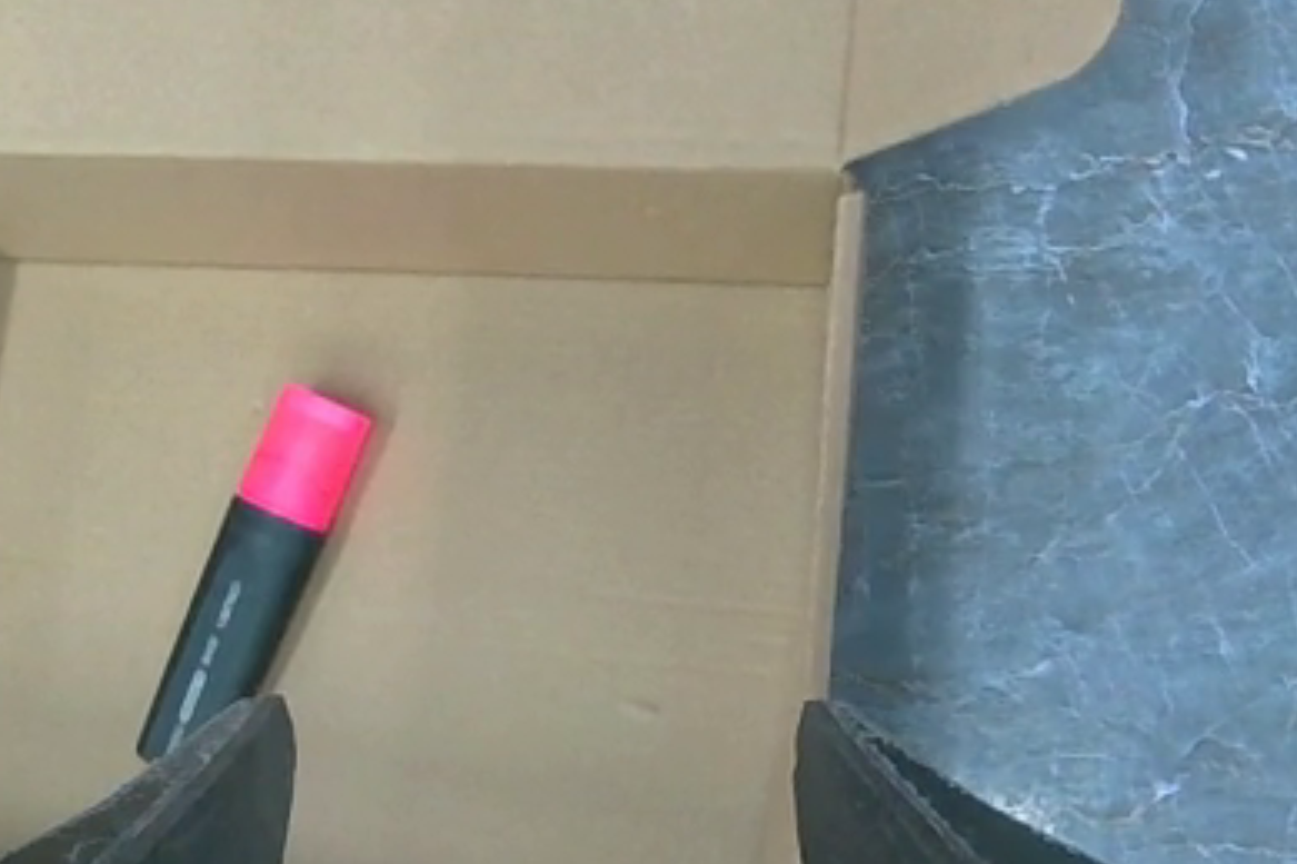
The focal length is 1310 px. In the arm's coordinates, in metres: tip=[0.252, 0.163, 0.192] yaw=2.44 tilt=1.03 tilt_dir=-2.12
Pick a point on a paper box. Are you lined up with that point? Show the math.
Paper box: at (441, 78)
Where the gripper would land if it went straight down: (723, 734)
Gap right in the picture ≈ -0.050 m
Gap up in the picture ≈ 0.143 m
Picture right, in the arm's axes = (cos(yaw), sin(yaw)) = (cos(2.44), sin(2.44)) = (-0.764, 0.645)
Picture up, in the arm's axes = (-sin(yaw), cos(yaw)) = (-0.645, -0.764)
Move = gap right × picture right + gap up × picture up = -0.050 × (-0.764, 0.645) + 0.143 × (-0.645, -0.764) = (-0.054, -0.142) m
Goal = tip + move = (0.252, 0.163) + (-0.054, -0.142) = (0.198, 0.021) m
Length of the move = √((-0.054)² + (-0.142)²) = 0.152 m
Lined up (within 0.02 m)? 0.152 ≥ 0.02, so no
